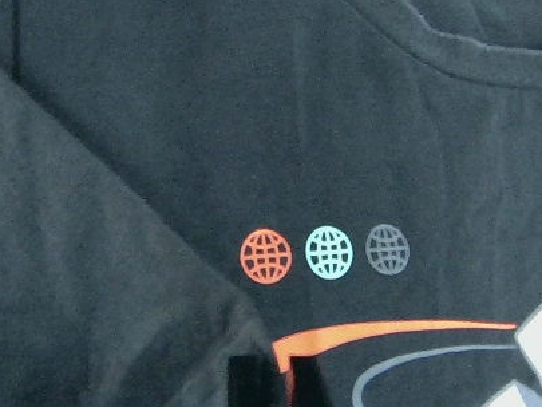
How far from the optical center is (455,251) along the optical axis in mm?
252

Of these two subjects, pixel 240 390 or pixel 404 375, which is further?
pixel 404 375

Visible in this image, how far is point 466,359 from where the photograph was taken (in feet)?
0.781

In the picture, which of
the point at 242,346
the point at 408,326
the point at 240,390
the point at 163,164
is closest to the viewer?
the point at 240,390

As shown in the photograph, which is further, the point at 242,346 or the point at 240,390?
the point at 242,346

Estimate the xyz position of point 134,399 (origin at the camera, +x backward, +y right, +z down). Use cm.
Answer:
(-18.1, -3.9, 5.7)

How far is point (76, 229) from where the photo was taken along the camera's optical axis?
0.616 feet

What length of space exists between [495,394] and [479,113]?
113 mm

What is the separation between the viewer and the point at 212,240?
0.210m

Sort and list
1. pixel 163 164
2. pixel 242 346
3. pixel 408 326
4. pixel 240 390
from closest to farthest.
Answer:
pixel 240 390
pixel 242 346
pixel 163 164
pixel 408 326

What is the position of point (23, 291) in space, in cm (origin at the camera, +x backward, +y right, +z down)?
(-17.9, -7.2, 2.6)

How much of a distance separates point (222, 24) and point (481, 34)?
0.123m

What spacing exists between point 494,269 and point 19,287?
17.8 cm

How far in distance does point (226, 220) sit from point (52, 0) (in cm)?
9.6

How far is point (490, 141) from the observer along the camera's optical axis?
26.9 centimetres

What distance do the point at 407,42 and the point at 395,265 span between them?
94 millimetres

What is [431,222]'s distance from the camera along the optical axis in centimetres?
25.1

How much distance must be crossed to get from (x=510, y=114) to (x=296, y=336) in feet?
0.462

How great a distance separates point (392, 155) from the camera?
0.825 ft

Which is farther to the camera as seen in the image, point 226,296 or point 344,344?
point 344,344

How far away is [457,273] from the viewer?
0.249m

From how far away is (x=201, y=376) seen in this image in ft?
0.589

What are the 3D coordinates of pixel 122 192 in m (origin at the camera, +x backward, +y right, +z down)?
(-0.195, -0.047, -0.004)
